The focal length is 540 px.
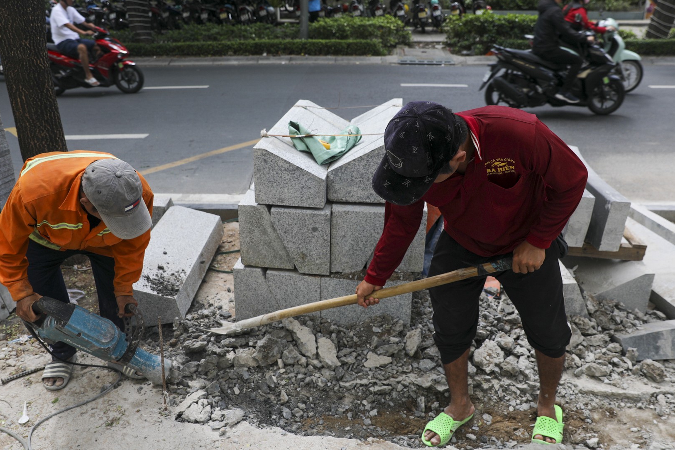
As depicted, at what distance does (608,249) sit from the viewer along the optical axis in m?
3.34

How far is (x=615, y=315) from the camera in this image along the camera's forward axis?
132 inches

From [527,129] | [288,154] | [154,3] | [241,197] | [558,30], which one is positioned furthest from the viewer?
[154,3]

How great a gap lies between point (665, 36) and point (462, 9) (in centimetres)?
519

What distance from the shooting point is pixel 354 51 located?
1224 cm

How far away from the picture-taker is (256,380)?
9.65ft

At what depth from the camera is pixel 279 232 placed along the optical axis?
10.1 ft

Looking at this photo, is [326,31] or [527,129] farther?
[326,31]

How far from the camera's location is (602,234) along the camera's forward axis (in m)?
3.31

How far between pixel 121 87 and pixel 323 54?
4895mm

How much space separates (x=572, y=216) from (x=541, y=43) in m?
4.66

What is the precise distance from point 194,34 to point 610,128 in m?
9.86

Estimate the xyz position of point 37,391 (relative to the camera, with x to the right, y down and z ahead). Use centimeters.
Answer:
(-161, 89, 291)

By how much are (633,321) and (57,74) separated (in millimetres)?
9059

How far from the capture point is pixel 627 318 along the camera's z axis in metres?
3.34

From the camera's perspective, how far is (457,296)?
94.5 inches

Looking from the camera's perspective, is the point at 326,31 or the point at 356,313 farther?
the point at 326,31

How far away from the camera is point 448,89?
30.4 feet

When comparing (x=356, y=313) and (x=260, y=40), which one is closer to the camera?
(x=356, y=313)

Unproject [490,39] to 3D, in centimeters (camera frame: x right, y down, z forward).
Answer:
(356, -433, 1232)

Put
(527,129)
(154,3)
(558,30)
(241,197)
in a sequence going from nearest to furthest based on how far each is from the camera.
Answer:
1. (527,129)
2. (241,197)
3. (558,30)
4. (154,3)

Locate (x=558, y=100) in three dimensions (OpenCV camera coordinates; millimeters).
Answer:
(3136, -1764, 7499)

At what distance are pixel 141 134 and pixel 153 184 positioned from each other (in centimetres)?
187
